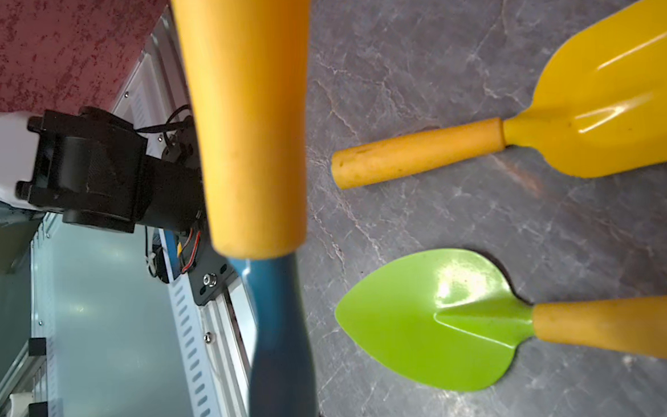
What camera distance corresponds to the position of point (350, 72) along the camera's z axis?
0.305m

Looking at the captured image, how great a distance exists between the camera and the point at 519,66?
0.755ft

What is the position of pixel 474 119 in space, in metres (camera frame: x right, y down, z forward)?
(0.082, -0.049, 0.240)

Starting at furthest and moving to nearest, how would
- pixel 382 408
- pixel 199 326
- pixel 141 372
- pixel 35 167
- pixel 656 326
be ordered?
1. pixel 141 372
2. pixel 199 326
3. pixel 35 167
4. pixel 382 408
5. pixel 656 326

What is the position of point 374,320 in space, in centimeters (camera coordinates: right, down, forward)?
(2.5, 6.5, 24.0)

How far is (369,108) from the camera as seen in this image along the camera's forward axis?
28.8cm

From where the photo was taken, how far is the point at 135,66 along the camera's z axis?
1.888 feet

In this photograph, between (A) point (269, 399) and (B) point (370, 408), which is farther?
(B) point (370, 408)

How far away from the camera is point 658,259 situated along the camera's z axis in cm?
17.8

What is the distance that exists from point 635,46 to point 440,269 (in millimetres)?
130

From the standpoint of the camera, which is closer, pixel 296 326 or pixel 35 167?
pixel 296 326

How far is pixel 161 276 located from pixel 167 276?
0.034ft

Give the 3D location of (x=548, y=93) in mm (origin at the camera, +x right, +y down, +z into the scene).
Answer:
(110, -55, 213)

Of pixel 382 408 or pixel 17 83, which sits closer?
pixel 382 408

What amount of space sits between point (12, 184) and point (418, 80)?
292 millimetres

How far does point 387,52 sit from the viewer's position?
0.944ft

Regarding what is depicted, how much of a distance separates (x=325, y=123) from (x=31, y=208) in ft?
0.765

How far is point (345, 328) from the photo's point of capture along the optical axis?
24.6cm

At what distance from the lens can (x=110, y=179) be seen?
29.2cm

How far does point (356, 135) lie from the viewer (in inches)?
11.46

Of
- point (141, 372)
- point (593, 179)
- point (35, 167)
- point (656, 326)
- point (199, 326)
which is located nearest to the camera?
point (656, 326)
